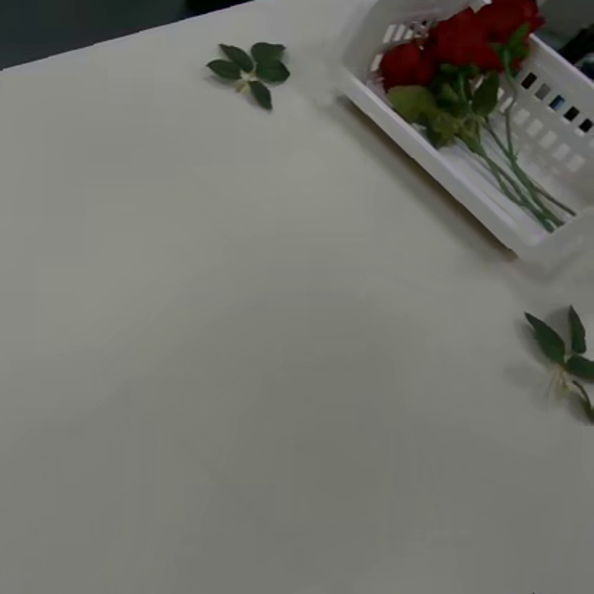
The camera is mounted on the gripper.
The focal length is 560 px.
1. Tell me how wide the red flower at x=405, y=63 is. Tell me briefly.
The true width of the red flower at x=405, y=63 is 6.7 centimeters.
